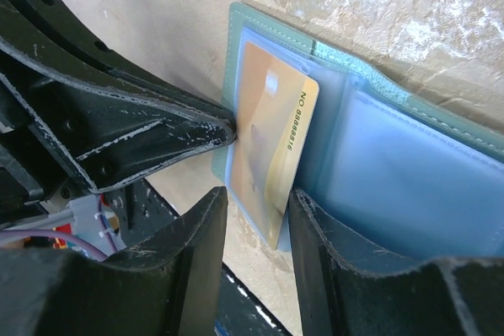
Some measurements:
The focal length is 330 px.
To fix the centring error on the card holder near [415, 176], should the camera be rotated right or left?
Answer: Right.
If the robot was trying to centre the card holder near [415, 176], did its aim overshoot to the right?
Answer: No.
